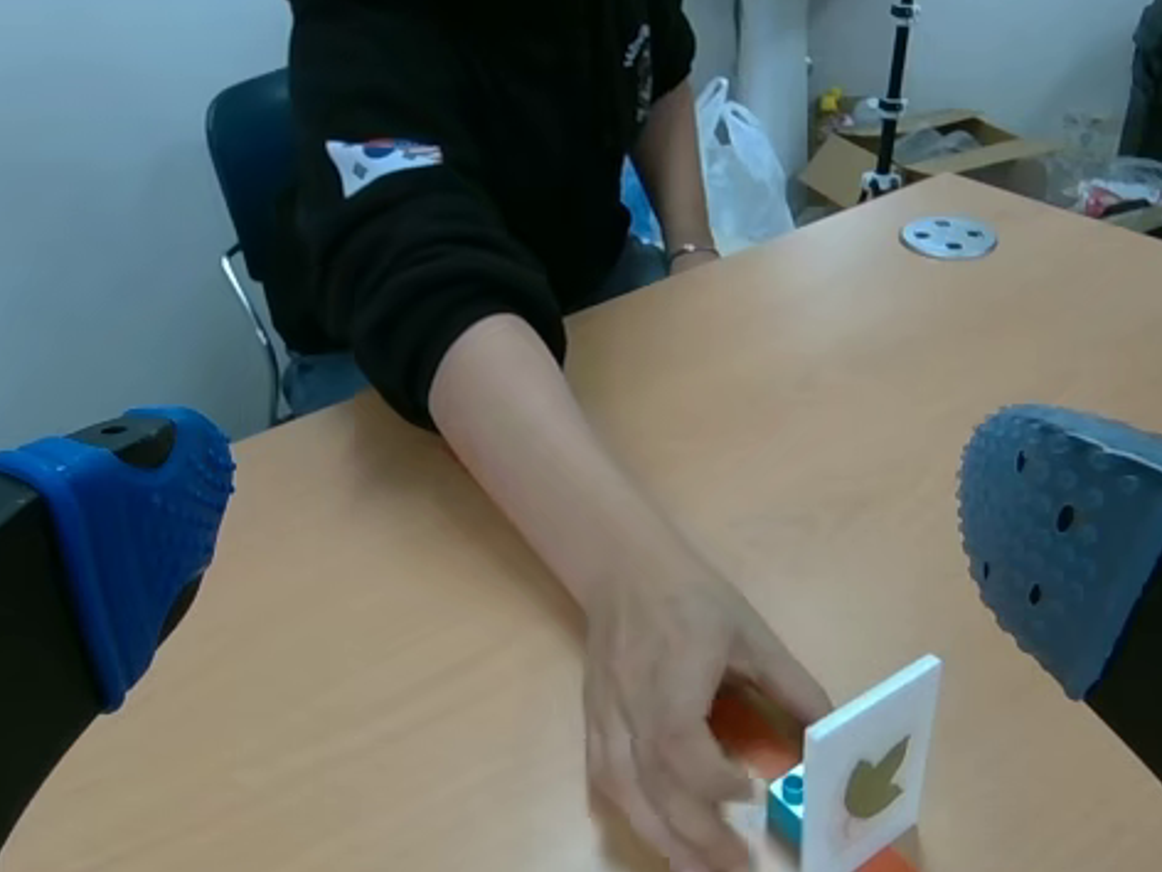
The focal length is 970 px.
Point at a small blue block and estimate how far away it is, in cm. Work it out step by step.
Position in the image: (784, 796)
Opposite edges: (786, 774), (786, 836)
Apparent size = 836 - 774 = 62 px
True size: about 2.4 cm
Distance from the camera = focal length * true size / apparent size = 970 * 2.4 / 62 = 37.5 cm
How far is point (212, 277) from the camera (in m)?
1.118
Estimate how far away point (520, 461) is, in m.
0.493
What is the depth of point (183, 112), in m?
1.030
